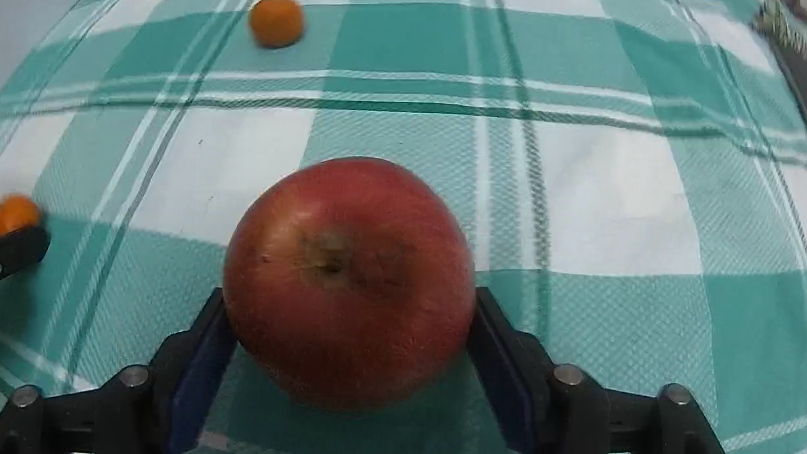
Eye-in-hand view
Prompt: Which of the apple seen at (x=347, y=282) or the orange seen at (x=278, y=21) would leave more free room in a box after being packed?
Response: The orange

Prompt: Using screen coordinates where y increases downward, is the dy needed to move a cursor from the orange seen at (x=278, y=21) to the apple seen at (x=347, y=282) negative or positive?
Response: Positive

Prompt: In 'the orange seen at (x=278, y=21) is ___ the camera than the apple seen at (x=347, y=282)', which phrase, farther from or closer to, would make the sentence right?
Response: Farther from

